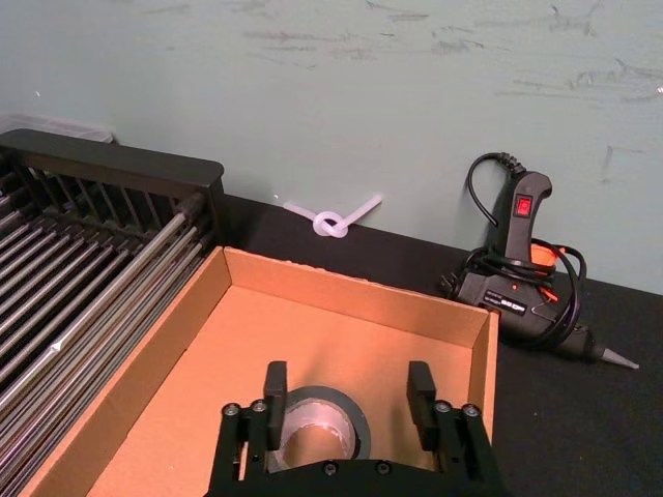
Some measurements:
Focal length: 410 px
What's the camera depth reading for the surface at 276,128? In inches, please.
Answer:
13.7 inches
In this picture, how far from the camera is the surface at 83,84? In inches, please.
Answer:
15.9 inches
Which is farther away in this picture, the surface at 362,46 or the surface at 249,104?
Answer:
the surface at 249,104
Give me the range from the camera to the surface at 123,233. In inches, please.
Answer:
13.9 inches
